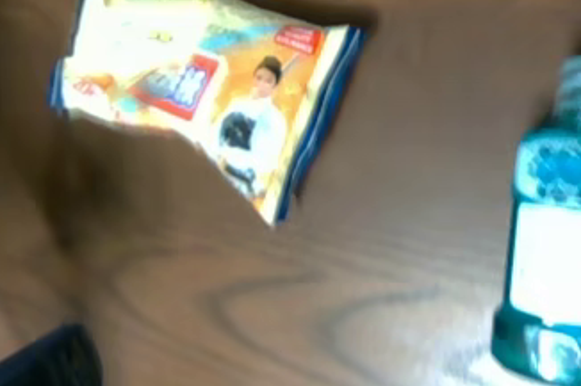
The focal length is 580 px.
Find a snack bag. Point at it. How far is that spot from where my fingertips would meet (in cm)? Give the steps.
Where the fingertips would meet: pixel (371, 357), depth ~ 9.5 cm
Snack bag: pixel (189, 64), depth ~ 36.8 cm
Ahead = object depth - fingertip depth = 36.8 - 9.5 = 27.3 cm
Right of the fingertips ~ -11.6 cm
Down from the fingertips ~ -8.6 cm
Straight-line distance = sqrt(ahead**2 + right**2 + down**2) = sqrt(27.3**2 + (-11.6)**2 + (-8.6)**2) = 30.9 cm
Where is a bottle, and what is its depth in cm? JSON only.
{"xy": [565, 319], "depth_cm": 29.2}
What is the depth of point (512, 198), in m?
0.340
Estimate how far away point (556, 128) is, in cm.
29.8
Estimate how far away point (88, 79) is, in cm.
40.8
